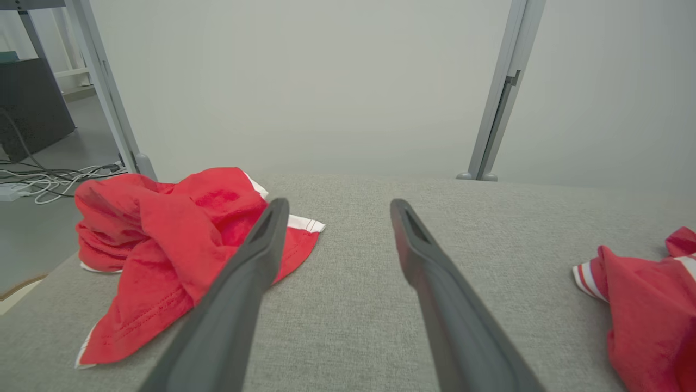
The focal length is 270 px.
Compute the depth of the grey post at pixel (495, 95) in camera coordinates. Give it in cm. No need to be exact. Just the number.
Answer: 60
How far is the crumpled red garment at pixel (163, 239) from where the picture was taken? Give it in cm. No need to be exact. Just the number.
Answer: 20
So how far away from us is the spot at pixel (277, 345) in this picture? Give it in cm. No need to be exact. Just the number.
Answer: 19
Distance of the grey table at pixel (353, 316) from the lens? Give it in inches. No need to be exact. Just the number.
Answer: 8
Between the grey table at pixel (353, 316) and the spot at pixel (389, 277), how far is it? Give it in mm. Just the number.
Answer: 52
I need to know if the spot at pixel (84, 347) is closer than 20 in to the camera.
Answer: yes
